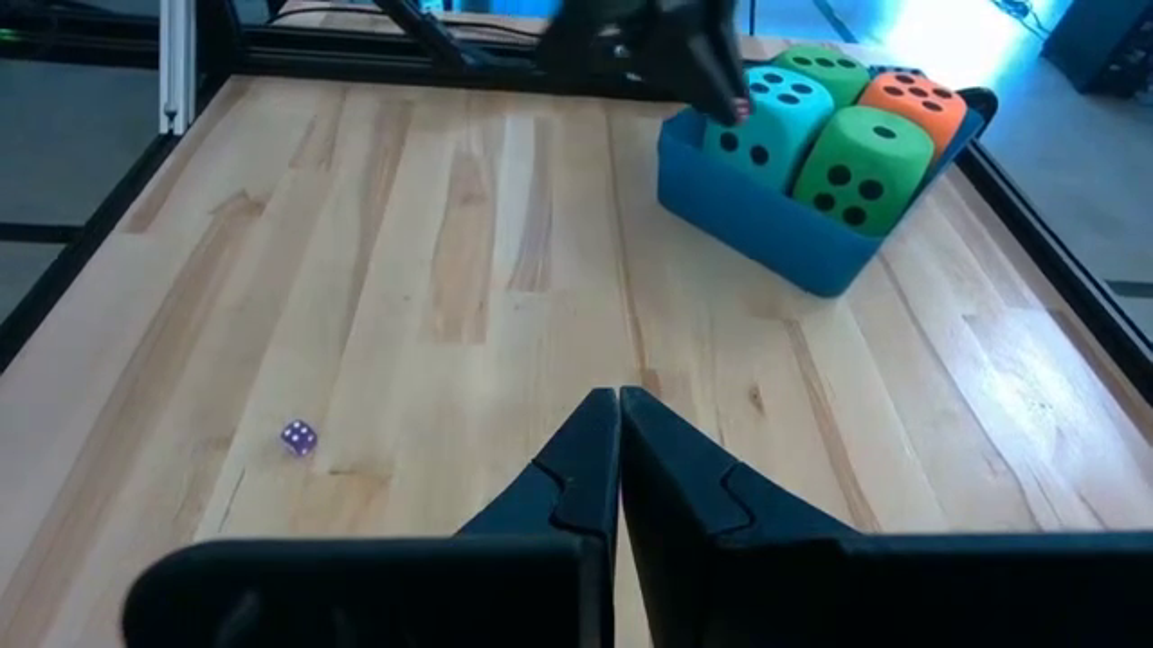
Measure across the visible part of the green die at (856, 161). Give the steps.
True size ≈ 8.0 cm
Edges: (816, 140), (914, 192)
Size in the image = √((914 - 816)² + (192 - 140)²) = 111 px
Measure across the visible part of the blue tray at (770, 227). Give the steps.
True size ≈ 17.4 cm
Edges: (658, 144), (853, 276)
Size in the image = √((853 - 658)² + (276 - 144)²) = 235 px
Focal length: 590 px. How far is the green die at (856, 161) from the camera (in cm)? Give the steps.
Depth = focal length × true size / size in the image = 590 × 8.0 / 111 = 42.5 cm
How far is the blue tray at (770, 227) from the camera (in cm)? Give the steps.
Depth = focal length × true size / size in the image = 590 × 17.4 / 235 = 43.7 cm
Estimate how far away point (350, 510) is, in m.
0.299
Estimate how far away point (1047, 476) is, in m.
0.348
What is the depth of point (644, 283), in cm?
43.0
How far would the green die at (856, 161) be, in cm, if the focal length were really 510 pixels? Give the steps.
Depth = focal length × true size / size in the image = 510 × 8.0 / 111 = 36.8 cm
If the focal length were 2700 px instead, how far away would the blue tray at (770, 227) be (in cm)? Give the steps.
Depth = focal length × true size / size in the image = 2700 × 17.4 / 235 = 199.9 cm
